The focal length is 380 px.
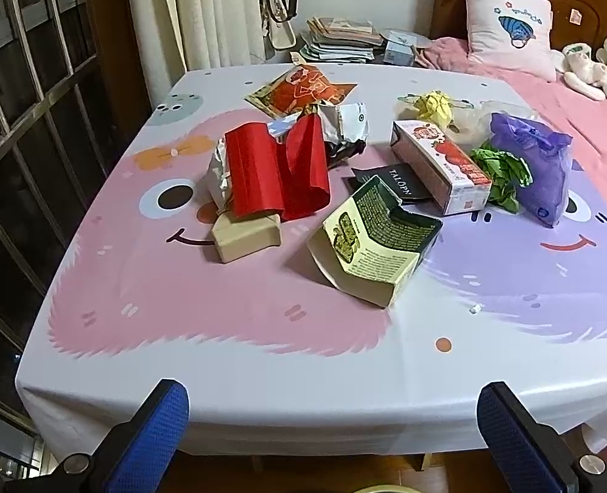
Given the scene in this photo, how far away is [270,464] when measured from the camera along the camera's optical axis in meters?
0.780

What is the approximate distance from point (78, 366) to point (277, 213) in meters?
0.246

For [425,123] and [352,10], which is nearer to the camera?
[425,123]

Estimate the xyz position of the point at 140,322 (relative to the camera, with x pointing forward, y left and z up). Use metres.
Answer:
(0.324, 0.153, -0.068)

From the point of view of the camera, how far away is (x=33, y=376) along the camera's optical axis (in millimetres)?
280

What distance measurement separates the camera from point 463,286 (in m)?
0.330

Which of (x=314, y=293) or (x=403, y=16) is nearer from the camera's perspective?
(x=314, y=293)

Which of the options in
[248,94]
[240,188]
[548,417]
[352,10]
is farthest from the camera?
[352,10]

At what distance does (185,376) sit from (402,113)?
21.02 inches

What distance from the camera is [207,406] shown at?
0.263 m

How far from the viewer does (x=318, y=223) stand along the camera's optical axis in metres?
0.401

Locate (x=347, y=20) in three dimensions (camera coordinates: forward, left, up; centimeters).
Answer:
(151.5, -18.7, 105.6)

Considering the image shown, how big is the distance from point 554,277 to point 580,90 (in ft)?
5.067

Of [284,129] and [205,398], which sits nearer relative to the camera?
[205,398]

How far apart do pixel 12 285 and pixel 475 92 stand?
101.9 centimetres

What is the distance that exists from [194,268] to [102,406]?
164mm

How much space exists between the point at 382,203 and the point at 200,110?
42.9 cm

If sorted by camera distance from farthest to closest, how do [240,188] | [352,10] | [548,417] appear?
[352,10] > [240,188] > [548,417]

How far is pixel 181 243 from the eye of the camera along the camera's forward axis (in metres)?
0.398

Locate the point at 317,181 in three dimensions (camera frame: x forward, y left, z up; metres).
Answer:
(0.383, -0.014, 0.068)

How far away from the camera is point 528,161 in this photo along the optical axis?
1.283 feet

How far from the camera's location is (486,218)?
0.399 meters

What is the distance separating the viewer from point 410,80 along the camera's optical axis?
0.723 metres
